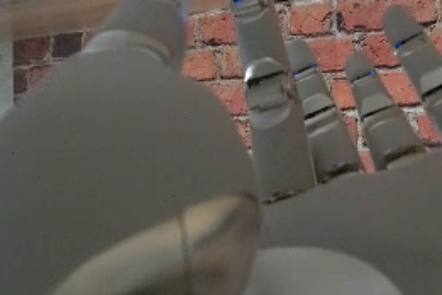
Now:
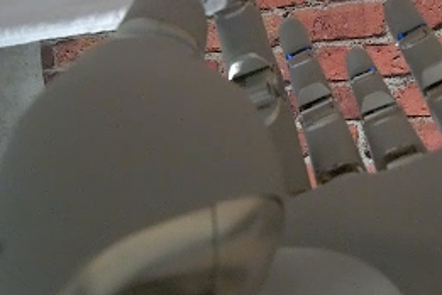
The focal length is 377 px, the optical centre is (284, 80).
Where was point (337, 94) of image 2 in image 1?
hidden
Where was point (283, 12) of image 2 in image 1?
hidden
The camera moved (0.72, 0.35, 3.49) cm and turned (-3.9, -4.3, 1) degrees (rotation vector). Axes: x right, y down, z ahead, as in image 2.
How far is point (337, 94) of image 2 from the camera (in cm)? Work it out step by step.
Same point in image 1: hidden, so can't triangulate
Depth: about 71.2 cm
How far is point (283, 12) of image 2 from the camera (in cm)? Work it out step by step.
Same point in image 1: hidden, so can't triangulate
Depth: about 73.5 cm
